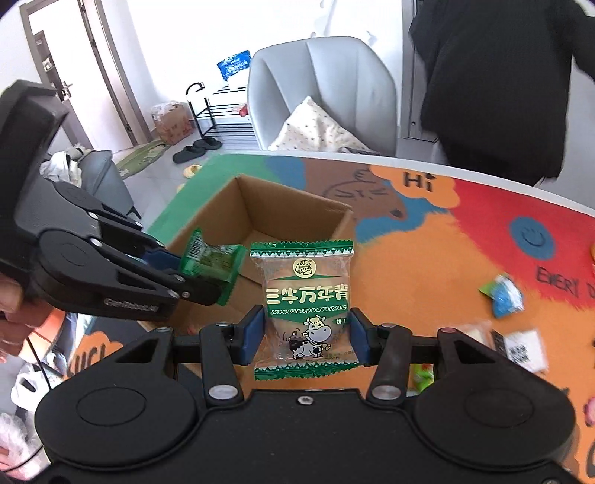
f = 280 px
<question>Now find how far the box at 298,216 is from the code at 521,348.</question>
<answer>approx. 30.4 cm</answer>
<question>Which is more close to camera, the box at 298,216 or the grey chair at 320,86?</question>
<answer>the box</answer>
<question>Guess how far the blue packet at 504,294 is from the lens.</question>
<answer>approx. 26.9 cm</answer>
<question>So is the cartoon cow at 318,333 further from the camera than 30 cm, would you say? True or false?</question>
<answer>false</answer>
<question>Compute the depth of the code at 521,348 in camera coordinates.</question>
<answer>approx. 21.8 cm</answer>
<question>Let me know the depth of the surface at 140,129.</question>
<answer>approx. 234.2 cm</answer>
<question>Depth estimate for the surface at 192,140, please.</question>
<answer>approx. 225.7 cm</answer>
